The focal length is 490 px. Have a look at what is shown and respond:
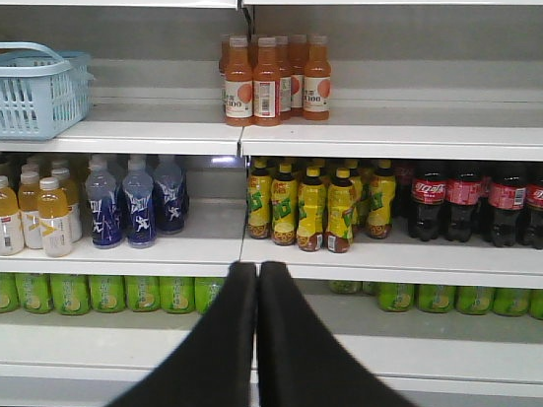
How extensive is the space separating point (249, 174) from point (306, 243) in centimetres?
21.8

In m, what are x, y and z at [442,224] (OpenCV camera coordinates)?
(0.429, 0.052, 1.248)

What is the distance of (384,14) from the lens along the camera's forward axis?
4.042 ft

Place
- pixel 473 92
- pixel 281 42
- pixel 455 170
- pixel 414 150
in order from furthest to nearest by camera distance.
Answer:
pixel 473 92
pixel 455 170
pixel 281 42
pixel 414 150

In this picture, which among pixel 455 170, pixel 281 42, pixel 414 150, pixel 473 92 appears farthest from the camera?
pixel 473 92

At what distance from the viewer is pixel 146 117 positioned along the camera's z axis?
1.181 meters

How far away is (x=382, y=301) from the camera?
4.566 ft

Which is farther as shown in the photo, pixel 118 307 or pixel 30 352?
pixel 118 307

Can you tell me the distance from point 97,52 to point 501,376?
1291mm

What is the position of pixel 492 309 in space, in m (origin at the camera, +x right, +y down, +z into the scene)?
(0.607, 0.293, 1.392)

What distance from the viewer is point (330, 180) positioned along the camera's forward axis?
115.4 cm

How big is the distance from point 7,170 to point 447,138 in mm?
1041

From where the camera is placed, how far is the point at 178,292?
1.338 metres

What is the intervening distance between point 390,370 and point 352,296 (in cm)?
29.1

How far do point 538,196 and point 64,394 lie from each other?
1241mm

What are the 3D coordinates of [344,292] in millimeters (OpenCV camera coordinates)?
(213, 261, 1463)

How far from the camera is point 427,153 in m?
1.008

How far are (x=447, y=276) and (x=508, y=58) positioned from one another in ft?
1.931

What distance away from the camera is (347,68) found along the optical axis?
1.289 metres

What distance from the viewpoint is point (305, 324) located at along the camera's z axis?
0.292ft

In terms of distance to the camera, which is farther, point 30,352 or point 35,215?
point 30,352

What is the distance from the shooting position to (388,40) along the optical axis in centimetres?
125.6

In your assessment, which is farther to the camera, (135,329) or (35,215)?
(135,329)
